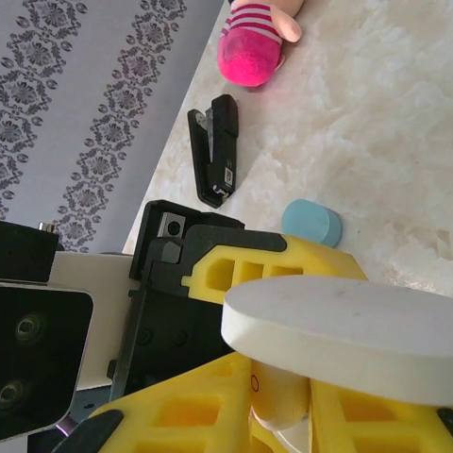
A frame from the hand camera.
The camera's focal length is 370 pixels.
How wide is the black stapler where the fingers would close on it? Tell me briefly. Looks like 5.7 centimetres.
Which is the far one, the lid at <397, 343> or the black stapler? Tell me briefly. The black stapler is farther.
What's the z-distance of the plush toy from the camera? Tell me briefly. Approximately 42.4 centimetres.
